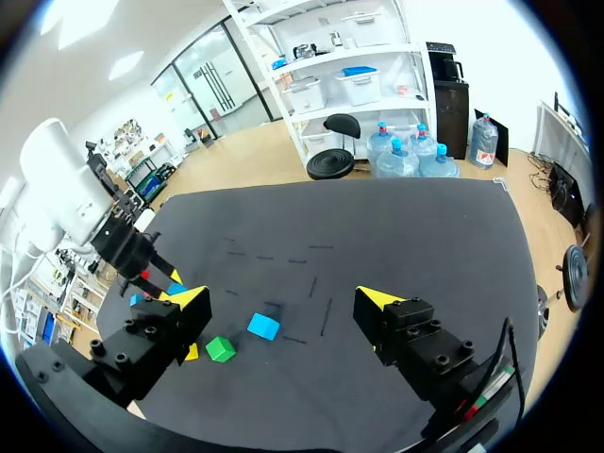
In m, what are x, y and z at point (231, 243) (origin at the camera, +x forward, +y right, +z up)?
(0.435, -0.130, -0.054)

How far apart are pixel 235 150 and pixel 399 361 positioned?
3354 millimetres

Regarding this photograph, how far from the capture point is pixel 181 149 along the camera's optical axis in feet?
13.993

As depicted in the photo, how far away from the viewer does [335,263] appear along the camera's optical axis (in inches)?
12.09

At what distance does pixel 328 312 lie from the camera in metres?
0.257

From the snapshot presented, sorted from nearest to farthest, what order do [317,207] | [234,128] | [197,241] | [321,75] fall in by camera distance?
[317,207]
[197,241]
[321,75]
[234,128]

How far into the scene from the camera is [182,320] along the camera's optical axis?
0.238 ft

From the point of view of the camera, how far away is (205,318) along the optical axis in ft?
0.313

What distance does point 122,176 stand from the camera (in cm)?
311.2

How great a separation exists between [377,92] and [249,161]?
1847 millimetres

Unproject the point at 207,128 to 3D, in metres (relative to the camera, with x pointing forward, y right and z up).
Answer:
(3.820, -1.815, 2.016)

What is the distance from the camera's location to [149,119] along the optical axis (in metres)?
3.391

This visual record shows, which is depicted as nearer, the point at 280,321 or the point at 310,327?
the point at 310,327

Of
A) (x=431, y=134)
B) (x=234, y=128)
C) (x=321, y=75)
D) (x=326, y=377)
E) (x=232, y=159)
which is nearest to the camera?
(x=326, y=377)

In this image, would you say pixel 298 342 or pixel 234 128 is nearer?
pixel 298 342

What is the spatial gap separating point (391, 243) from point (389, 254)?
0.77 inches

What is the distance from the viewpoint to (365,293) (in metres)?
0.091

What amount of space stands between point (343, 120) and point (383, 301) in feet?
3.977

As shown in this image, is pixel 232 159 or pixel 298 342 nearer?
pixel 298 342

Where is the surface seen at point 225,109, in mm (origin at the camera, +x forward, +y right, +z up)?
(3365, -1270, 2196)

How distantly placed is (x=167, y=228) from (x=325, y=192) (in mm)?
564

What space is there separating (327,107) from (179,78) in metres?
3.732

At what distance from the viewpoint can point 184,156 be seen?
4260mm
